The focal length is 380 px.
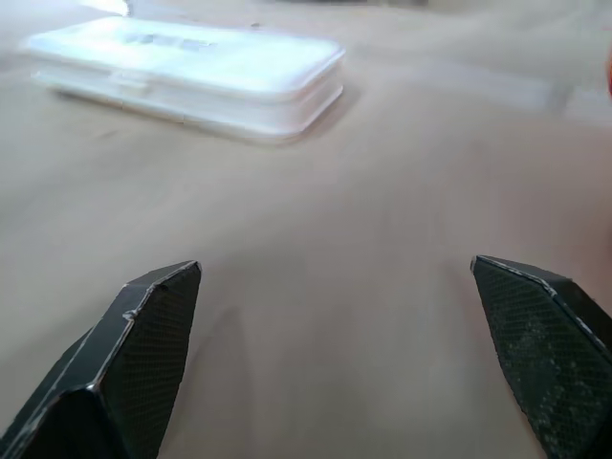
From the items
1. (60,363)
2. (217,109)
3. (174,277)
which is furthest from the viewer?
(217,109)

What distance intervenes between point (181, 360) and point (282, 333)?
27 mm

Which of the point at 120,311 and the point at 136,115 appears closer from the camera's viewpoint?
the point at 120,311

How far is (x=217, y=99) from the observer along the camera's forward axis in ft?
0.585

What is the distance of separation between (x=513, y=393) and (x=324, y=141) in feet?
0.425

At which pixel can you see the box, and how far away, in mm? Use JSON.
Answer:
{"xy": [192, 71], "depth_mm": 176}

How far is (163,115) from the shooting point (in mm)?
202

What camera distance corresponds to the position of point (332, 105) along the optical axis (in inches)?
8.33

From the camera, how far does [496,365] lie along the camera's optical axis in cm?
9.4

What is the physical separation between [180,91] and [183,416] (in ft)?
0.491

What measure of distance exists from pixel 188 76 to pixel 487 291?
0.154m

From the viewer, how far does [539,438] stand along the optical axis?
7.5 cm

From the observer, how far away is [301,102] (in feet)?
0.578

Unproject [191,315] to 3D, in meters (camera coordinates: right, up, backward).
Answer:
(-0.028, -0.022, -0.096)

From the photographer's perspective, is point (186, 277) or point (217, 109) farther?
point (217, 109)

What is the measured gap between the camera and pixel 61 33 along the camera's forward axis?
22.0 cm

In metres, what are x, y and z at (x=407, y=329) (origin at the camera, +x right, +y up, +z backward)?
(0.029, -0.027, -0.103)

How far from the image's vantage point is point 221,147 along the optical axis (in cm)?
17.8
